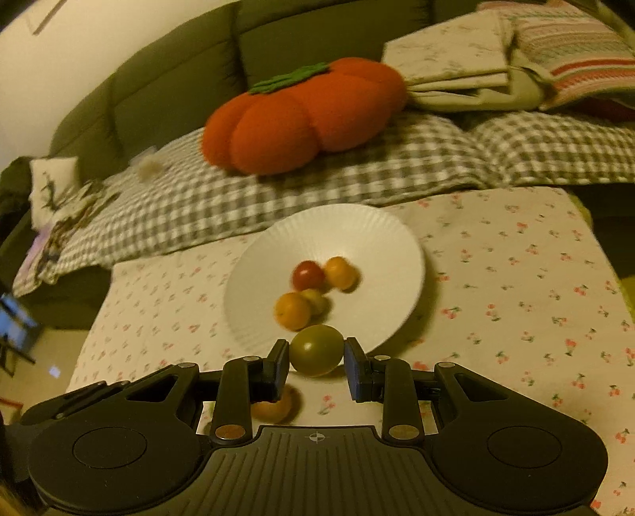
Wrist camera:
Between pixel (474, 314) and pixel (187, 338), the lens is nearest to pixel (474, 314).
In camera coordinates, pixel (281, 142) has a depth of 36 cm.
The range from the camera to pixel (517, 158) is 32 cm.
Between pixel (477, 224) and pixel (127, 217), the one that lies farther from the camera is pixel (127, 217).
Seen from the camera, pixel (411, 337) lies at a depth of 26 cm.
